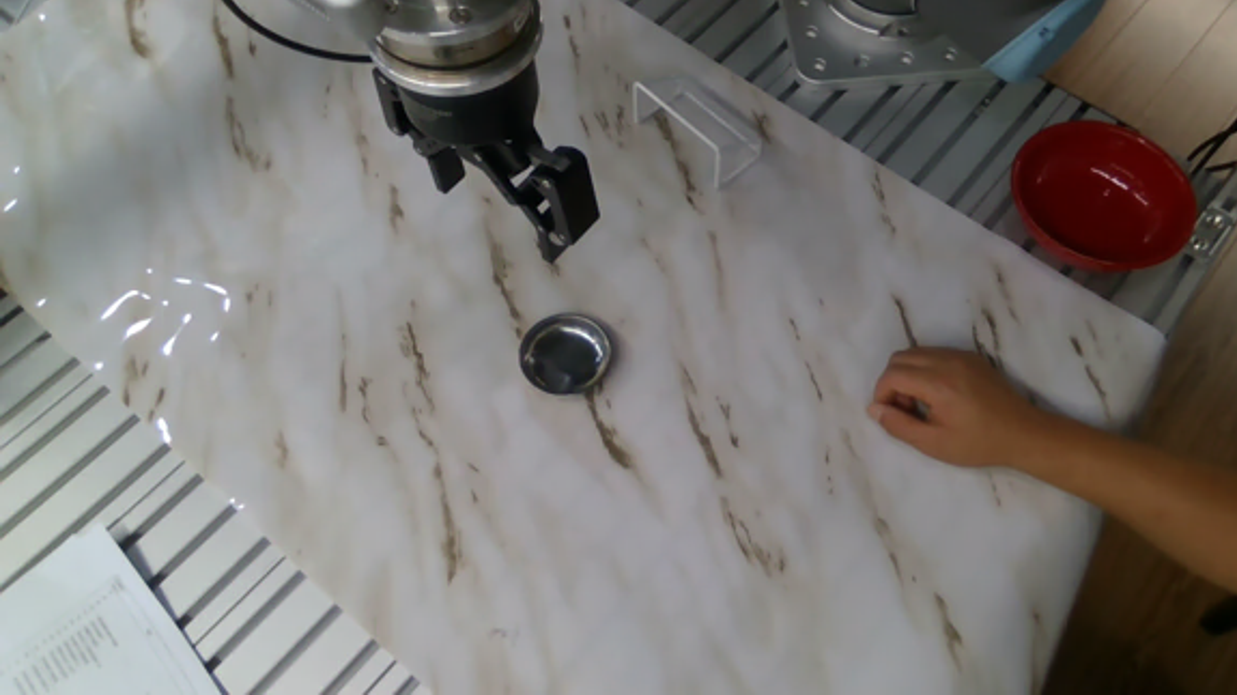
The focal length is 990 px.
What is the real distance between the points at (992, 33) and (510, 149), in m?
0.517
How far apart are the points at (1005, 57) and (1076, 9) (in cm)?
6.8
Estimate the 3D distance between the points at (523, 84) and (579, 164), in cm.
5.4
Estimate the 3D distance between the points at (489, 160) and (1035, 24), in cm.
52.6
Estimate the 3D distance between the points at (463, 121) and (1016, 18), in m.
0.545
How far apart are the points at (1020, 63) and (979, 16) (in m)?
0.055
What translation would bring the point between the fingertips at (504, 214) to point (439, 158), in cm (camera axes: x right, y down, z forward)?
-3.8, -3.4, -1.6
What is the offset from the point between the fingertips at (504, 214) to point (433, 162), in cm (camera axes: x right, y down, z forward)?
-4.2, -3.1, -1.9
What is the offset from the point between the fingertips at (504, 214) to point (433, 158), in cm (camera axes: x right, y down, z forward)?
-4.1, -3.3, -2.1
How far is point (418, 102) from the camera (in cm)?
51.2
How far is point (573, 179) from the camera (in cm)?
55.3
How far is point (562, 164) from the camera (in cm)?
54.2
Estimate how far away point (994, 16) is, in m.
0.863
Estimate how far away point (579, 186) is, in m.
0.561
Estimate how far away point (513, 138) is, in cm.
54.2
